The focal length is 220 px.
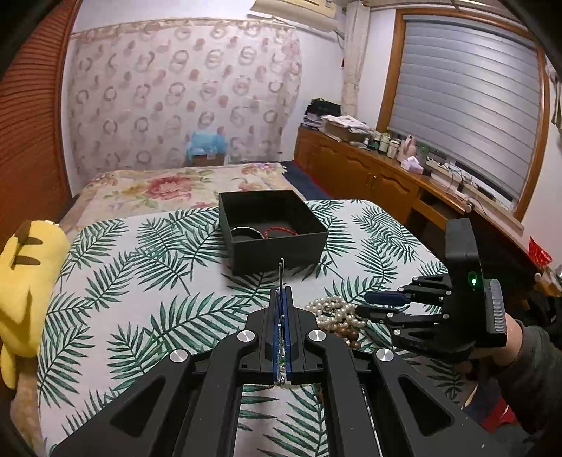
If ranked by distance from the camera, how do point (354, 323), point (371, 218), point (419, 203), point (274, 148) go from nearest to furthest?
point (354, 323) < point (371, 218) < point (419, 203) < point (274, 148)

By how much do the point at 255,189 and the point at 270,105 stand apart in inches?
49.81

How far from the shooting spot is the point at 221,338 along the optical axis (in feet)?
0.655

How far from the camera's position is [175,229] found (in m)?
0.324

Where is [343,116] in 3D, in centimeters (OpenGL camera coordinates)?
(60.0, 117.1, -176.9)

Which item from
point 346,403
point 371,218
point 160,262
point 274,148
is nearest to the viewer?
point 346,403

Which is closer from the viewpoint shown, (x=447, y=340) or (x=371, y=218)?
(x=447, y=340)

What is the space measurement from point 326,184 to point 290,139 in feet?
2.398

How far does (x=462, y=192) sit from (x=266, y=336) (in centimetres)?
171.8

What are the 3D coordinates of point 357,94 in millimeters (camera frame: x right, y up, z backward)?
(790, 1500, -1763)

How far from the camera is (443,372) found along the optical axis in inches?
6.89

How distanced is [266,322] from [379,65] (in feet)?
7.917

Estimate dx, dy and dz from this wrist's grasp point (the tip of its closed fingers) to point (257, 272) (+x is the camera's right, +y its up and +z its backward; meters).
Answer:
(-0.030, -0.010, -0.151)

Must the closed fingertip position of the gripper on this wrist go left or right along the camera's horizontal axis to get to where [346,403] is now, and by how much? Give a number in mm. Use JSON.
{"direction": "right", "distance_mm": 18}

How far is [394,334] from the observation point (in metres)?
0.171

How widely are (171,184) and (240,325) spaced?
43.45 inches

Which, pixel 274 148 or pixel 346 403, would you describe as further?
pixel 274 148

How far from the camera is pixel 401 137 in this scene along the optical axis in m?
1.601

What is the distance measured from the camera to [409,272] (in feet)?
1.083

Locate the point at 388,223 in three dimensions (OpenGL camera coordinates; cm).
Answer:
(25.4, 3.8, -46.2)

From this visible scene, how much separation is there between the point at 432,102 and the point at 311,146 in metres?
1.302

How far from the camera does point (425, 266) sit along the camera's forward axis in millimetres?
350

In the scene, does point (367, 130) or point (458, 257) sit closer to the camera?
point (458, 257)

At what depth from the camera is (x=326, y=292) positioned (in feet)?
0.894

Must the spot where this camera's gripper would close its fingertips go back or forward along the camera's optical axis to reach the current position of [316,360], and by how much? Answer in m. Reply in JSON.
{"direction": "back", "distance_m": 0.061}

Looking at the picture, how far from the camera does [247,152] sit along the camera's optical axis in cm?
208.5

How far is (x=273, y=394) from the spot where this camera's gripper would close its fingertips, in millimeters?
111
